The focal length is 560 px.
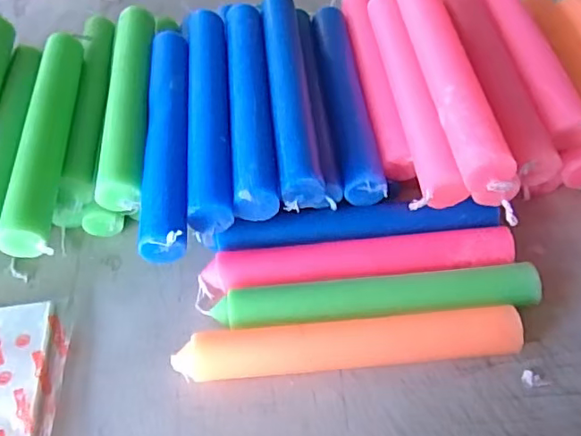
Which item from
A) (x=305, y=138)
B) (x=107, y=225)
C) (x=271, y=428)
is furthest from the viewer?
(x=107, y=225)

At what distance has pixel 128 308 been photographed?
14.78 inches

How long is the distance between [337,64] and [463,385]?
0.835ft

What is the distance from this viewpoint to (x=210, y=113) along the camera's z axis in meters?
0.38

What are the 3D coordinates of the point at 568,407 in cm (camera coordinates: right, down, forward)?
(16.0, 10.9, 31.9)

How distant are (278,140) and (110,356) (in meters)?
0.18

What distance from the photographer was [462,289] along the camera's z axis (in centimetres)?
34.1

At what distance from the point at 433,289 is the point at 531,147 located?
0.342 feet

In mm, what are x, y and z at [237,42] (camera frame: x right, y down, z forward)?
(-41, -134, 427)

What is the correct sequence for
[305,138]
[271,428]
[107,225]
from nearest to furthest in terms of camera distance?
1. [271,428]
2. [305,138]
3. [107,225]

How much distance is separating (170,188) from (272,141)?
7.3 cm

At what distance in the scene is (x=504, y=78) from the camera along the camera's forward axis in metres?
0.38

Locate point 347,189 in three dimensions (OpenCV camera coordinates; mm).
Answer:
(38, -19, 368)

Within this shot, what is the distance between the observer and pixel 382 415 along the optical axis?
1.057 feet

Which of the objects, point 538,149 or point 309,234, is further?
point 309,234

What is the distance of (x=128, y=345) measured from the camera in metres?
0.36

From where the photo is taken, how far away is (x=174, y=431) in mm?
321

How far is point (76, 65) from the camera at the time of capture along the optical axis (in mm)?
436

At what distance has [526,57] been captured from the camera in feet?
1.27

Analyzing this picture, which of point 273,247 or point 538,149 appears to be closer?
point 538,149

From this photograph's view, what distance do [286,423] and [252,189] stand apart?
13.9cm

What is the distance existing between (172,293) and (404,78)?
0.22 metres
